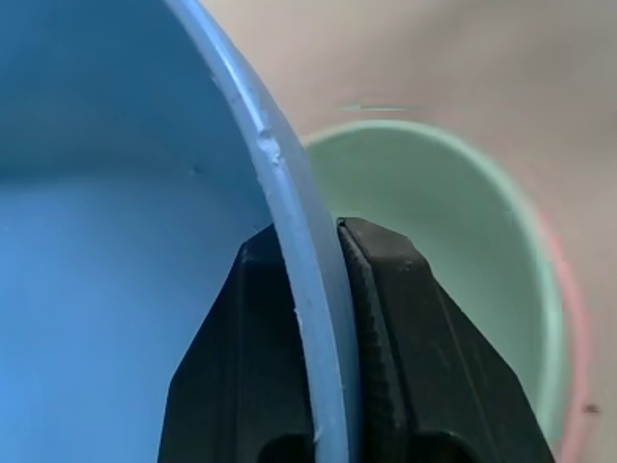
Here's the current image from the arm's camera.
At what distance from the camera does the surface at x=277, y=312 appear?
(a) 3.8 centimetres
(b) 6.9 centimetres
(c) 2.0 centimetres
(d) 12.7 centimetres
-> b
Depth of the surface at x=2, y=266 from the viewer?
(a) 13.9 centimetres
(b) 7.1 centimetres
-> a
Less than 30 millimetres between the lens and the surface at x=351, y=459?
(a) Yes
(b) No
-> b
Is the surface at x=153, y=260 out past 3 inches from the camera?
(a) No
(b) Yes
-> b
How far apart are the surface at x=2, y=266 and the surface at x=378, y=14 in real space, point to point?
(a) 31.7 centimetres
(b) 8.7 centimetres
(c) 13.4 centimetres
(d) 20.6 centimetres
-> d
